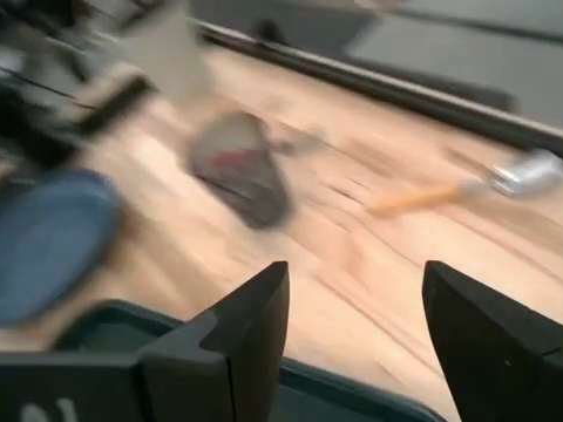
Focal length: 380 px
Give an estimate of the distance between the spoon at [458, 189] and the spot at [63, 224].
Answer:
56.5 cm
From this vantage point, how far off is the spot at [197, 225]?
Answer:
49.7 cm
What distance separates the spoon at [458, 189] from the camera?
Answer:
38.8 cm
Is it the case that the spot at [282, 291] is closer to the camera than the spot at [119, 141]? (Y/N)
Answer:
Y
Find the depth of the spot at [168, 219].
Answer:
52.4 cm
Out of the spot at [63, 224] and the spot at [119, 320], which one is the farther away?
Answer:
the spot at [63, 224]
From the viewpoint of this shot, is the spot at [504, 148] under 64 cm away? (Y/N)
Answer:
Y
